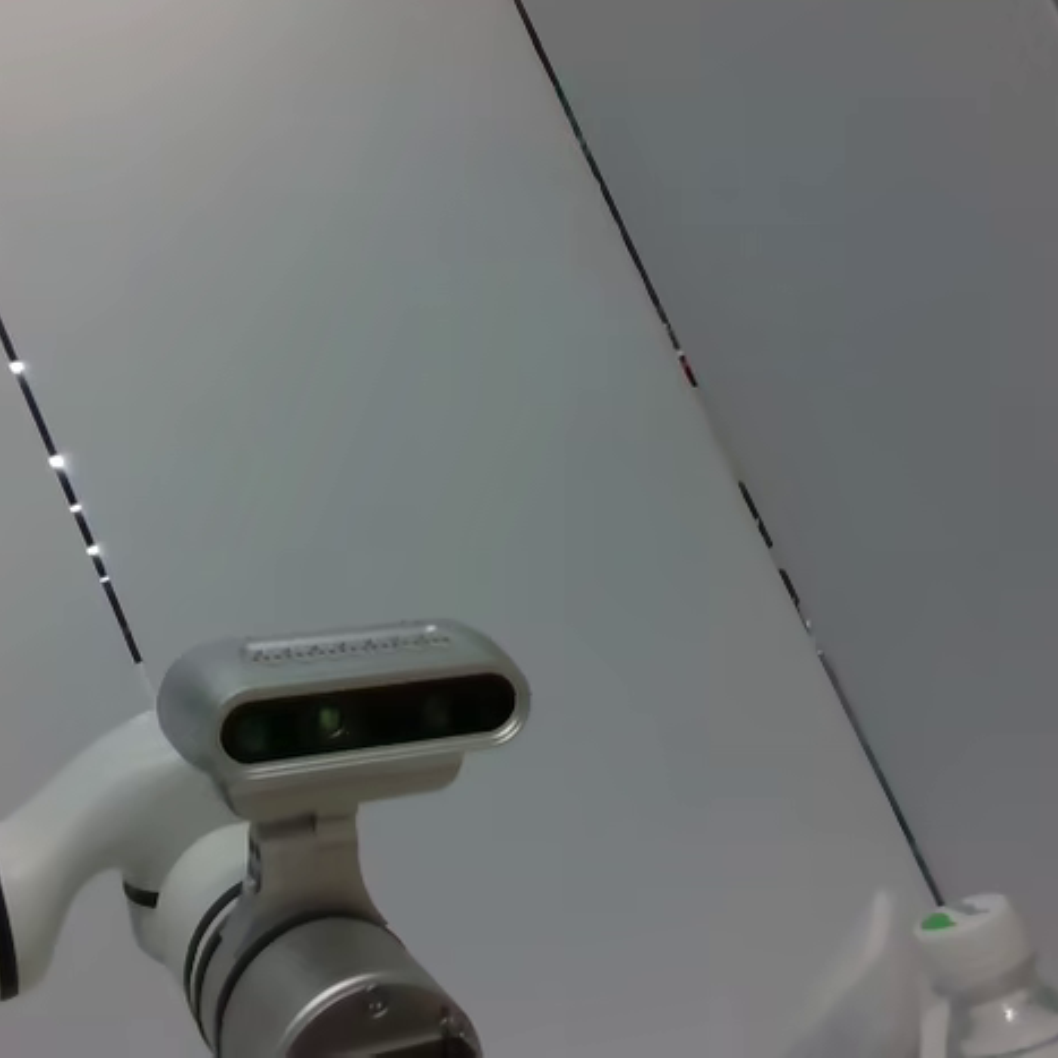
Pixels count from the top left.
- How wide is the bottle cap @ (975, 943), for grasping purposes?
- ~2.9 centimetres
